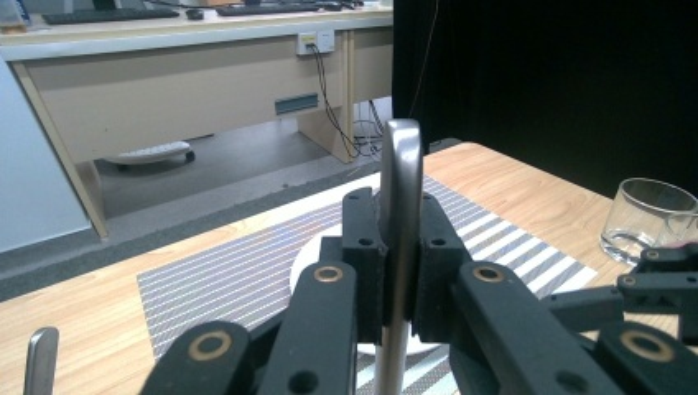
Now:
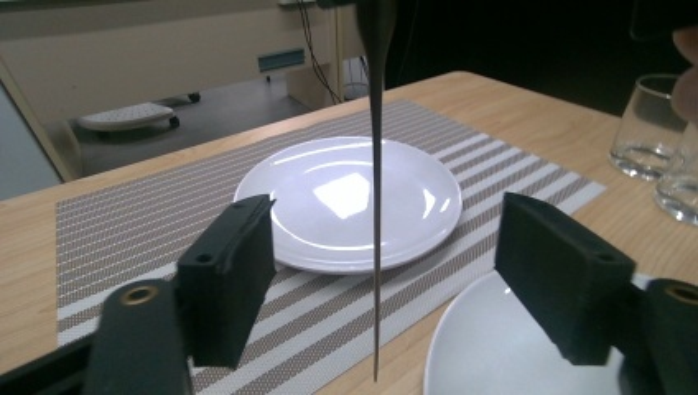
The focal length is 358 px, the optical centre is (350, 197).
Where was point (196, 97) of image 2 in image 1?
[213, 134]
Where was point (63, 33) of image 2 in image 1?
[102, 83]
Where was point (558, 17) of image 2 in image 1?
[556, 77]
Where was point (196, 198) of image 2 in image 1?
[255, 274]
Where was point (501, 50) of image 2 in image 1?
[502, 101]
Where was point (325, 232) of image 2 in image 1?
hidden
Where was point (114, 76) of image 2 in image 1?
[143, 120]
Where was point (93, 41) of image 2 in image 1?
[127, 89]
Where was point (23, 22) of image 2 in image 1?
[69, 74]
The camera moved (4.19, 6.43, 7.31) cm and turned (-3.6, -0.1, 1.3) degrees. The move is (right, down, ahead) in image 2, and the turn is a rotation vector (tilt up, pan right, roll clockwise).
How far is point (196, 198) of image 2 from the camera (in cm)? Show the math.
Match in image 1: (255, 274)
Lens distortion: small
Without the rotation = (255, 274) rotated by (3.6, 0.1, -1.3) degrees = (258, 253)
Shift in x = 258 - 196 = 62 px
Pixels from centre = 258 - 350 = -92 px
Depth = (focal length * move right - pixels from centre * move ahead) / shift = (358 * 4.19 - (-92) * 7.31) / 62 = (1500.02 - (-672.52)) / 62 = 2172.54 / 62 = 35.0 cm
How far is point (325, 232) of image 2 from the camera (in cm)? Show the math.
Match in image 1: hidden, so can't triangulate
Estimated depth: about 29.7 cm
